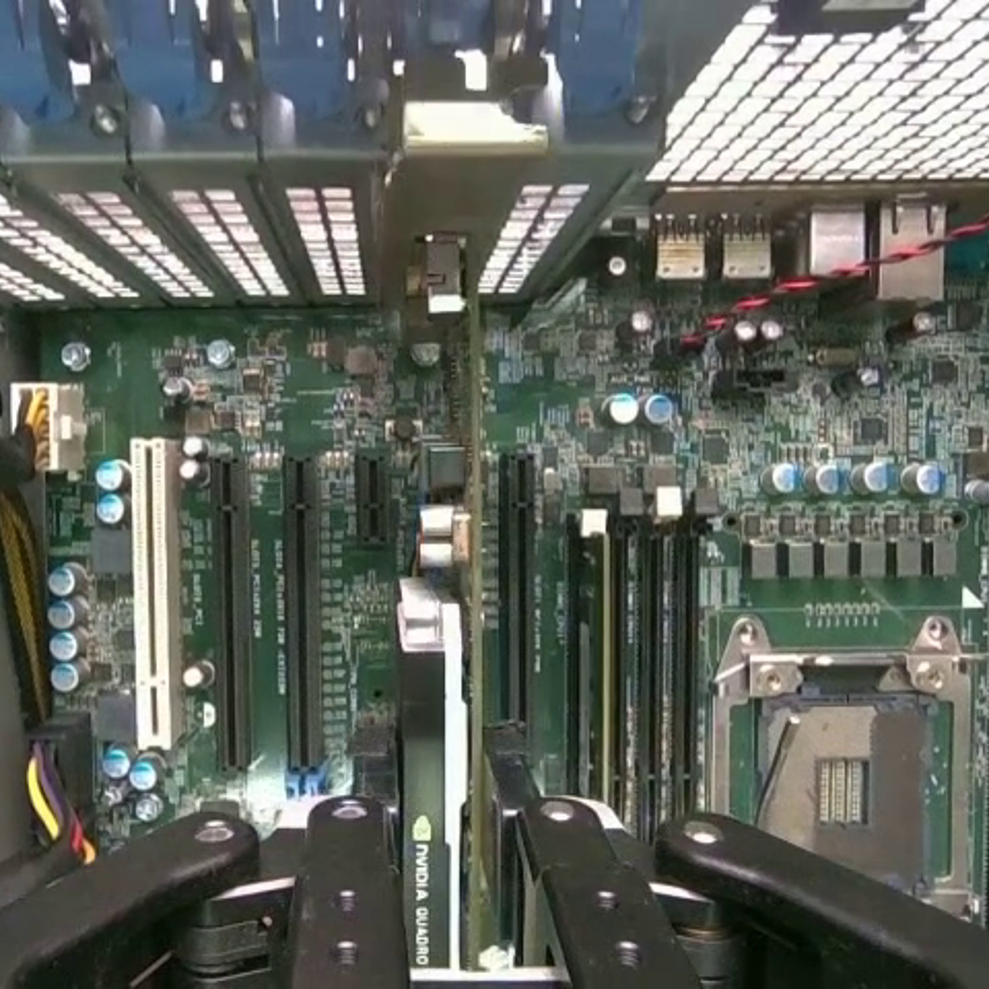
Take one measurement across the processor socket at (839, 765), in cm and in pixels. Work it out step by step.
Real span ≈ 7.7 cm
Opposite edges: (711, 765), (971, 765)
Apparent span = 971 - 711 = 260 px
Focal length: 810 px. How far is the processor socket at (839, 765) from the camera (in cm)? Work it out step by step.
Depth = focal length · real span / apparent span = 810 · 7.7 / 260 = 24.0 cm
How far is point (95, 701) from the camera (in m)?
0.236
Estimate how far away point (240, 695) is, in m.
0.234
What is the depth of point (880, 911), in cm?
8.3
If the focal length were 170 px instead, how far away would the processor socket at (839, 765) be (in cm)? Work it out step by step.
Depth = focal length · real span / apparent span = 170 · 7.7 / 260 = 5.0 cm
